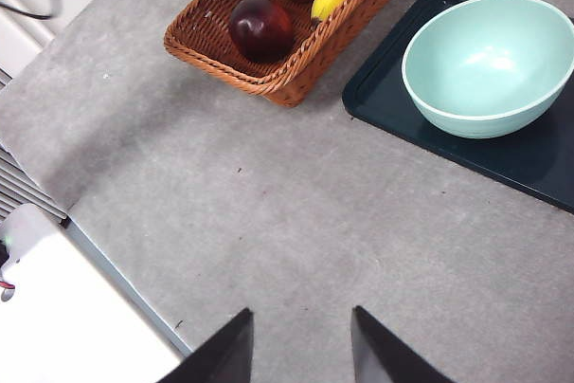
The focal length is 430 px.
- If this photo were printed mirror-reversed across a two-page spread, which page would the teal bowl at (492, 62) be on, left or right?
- left
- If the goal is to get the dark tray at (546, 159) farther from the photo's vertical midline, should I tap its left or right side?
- left
